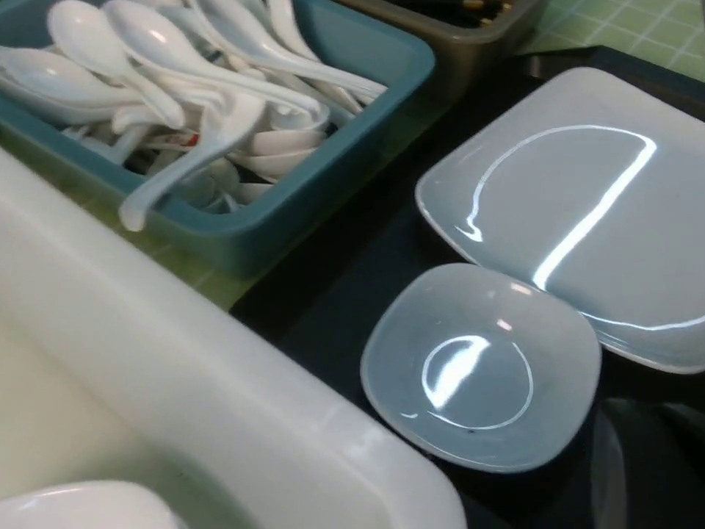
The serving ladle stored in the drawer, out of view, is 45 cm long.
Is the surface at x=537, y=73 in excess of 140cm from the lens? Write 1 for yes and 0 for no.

0

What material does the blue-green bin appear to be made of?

Plastic.

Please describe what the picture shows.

The picture shows a square plate and a small bowl on a black tray, beside a blue-green bin filled with white spoons and a large white container.

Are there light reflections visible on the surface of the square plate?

Yes, there are.

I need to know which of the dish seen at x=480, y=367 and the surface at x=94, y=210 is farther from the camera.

Probably the surface at x=94, y=210.

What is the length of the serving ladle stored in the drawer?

The serving ladle is 45 cm long.

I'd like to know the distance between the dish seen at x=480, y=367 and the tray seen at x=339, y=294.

Looks like 11cm.

